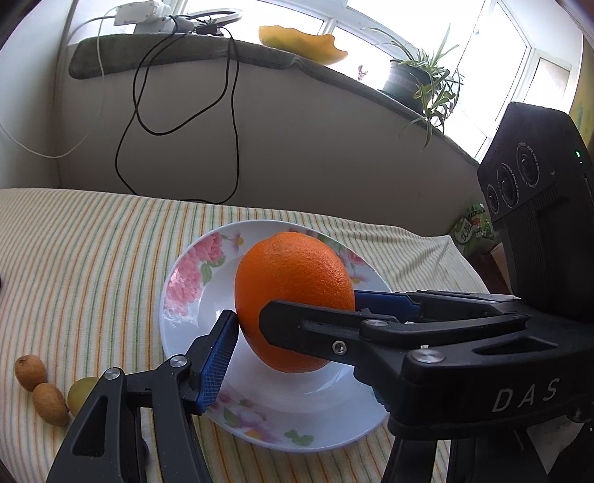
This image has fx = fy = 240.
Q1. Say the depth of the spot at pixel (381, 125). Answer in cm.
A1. 44.2 cm or so.

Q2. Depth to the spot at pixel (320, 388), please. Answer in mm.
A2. Its depth is about 137 mm.

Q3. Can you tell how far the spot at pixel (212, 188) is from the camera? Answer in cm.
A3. The camera is 45.5 cm from the spot at pixel (212, 188).

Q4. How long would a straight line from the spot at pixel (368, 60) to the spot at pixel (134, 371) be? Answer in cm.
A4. About 139.5 cm apart.

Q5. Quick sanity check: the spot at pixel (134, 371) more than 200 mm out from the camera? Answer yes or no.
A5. no

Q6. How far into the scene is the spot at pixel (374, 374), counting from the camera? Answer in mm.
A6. 52 mm.

